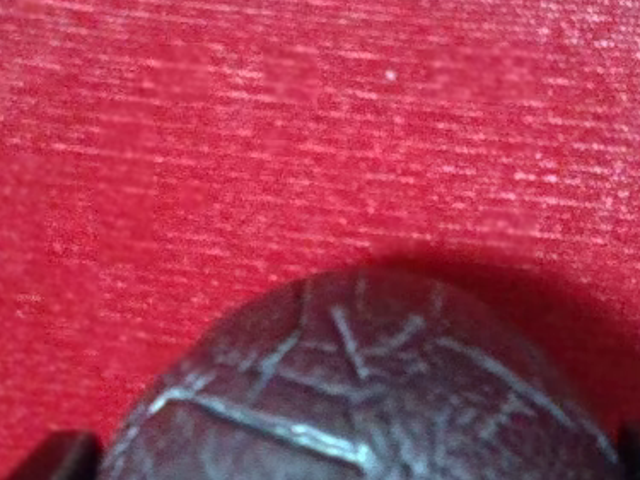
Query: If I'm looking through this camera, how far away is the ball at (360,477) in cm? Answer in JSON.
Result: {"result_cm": 8.2}
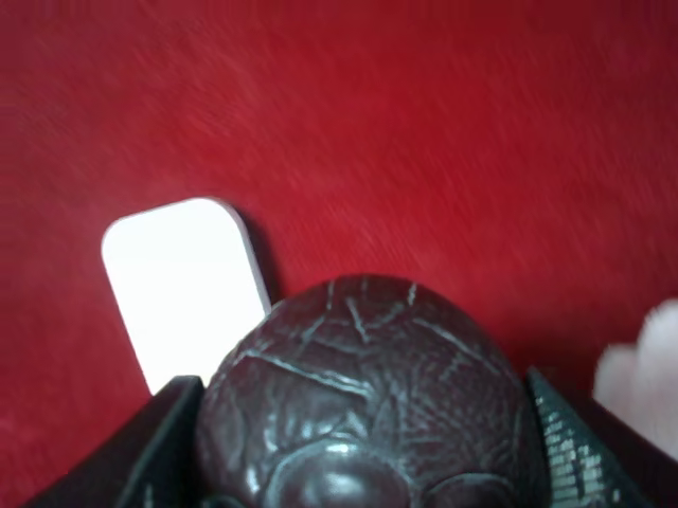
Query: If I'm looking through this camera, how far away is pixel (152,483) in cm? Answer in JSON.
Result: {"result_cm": 8.0}
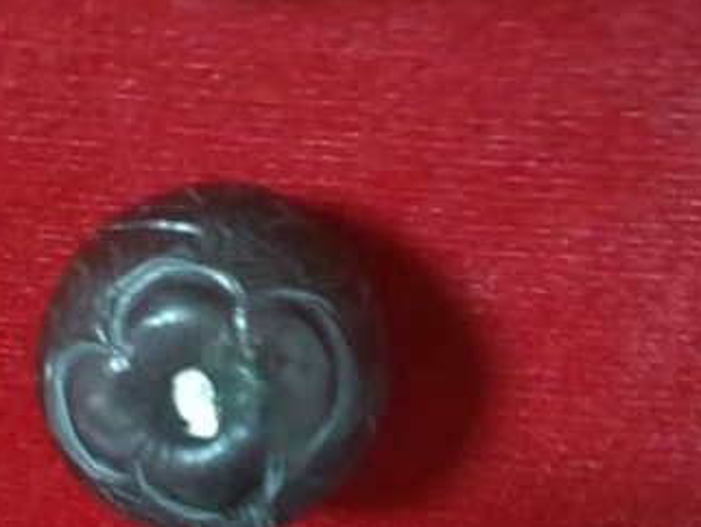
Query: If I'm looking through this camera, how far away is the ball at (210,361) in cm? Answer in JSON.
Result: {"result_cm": 20.3}
